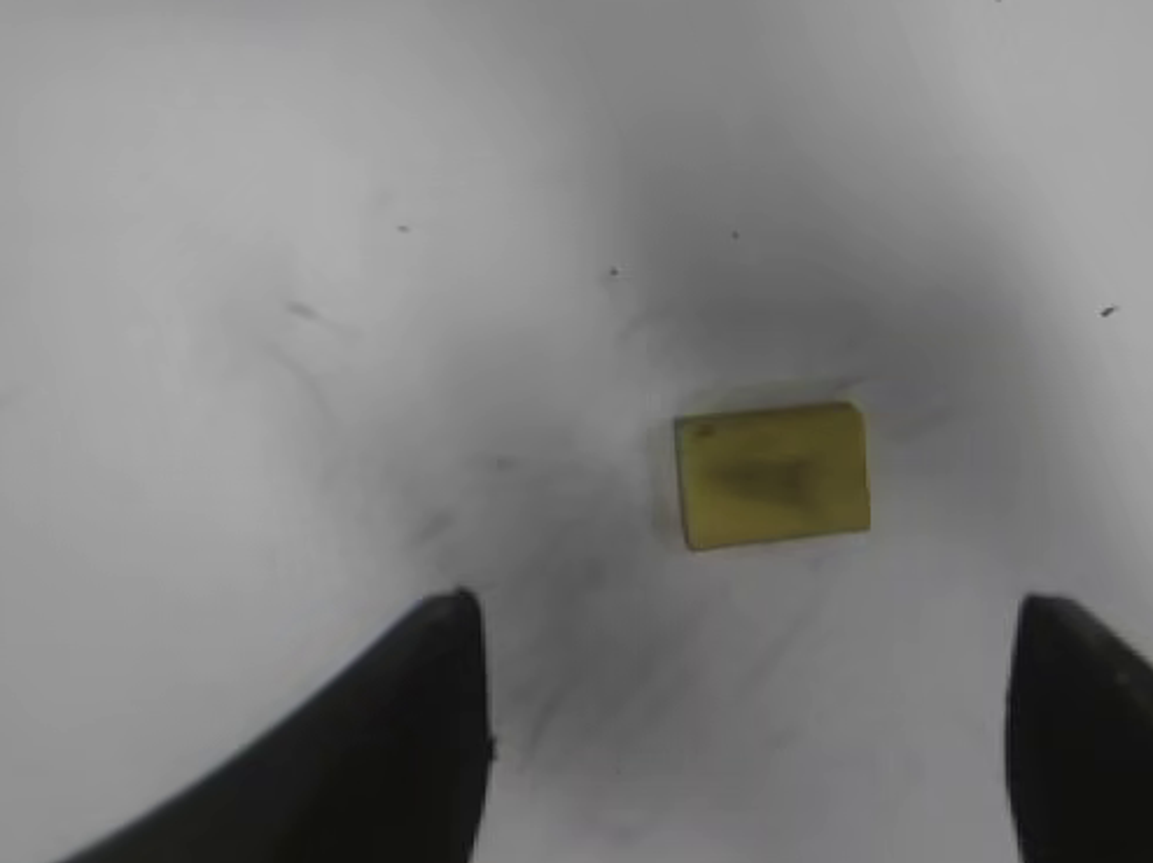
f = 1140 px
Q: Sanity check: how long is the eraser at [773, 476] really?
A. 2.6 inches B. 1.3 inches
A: B
